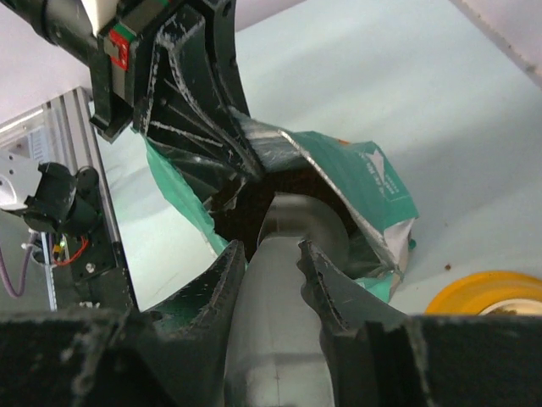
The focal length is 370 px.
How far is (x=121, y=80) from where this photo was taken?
0.549ft

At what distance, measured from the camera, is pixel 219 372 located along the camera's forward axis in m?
0.081

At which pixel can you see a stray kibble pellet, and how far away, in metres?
(448,267), 0.484 metres

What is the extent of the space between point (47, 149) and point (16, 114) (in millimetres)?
140

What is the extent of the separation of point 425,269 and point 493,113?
27.6 cm

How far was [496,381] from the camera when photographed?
0.030 m

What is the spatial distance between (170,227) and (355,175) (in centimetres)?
43.0

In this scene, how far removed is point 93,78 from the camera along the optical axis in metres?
0.177

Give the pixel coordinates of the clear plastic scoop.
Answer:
[276, 322]

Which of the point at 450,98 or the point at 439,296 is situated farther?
the point at 450,98

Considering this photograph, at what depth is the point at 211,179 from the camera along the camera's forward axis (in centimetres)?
25.6

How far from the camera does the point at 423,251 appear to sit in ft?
1.635

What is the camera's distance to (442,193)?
1.720 ft

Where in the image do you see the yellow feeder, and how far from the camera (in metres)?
[497,292], 0.425 metres

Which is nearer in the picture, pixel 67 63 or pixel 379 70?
pixel 379 70

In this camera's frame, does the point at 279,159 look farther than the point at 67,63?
No

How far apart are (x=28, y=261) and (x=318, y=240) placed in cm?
60.5

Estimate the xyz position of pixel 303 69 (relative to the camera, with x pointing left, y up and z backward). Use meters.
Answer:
(-0.060, 0.245, -0.664)

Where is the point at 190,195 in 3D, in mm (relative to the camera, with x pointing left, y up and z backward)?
(47, 5, -213)

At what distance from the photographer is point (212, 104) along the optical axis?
0.194 m
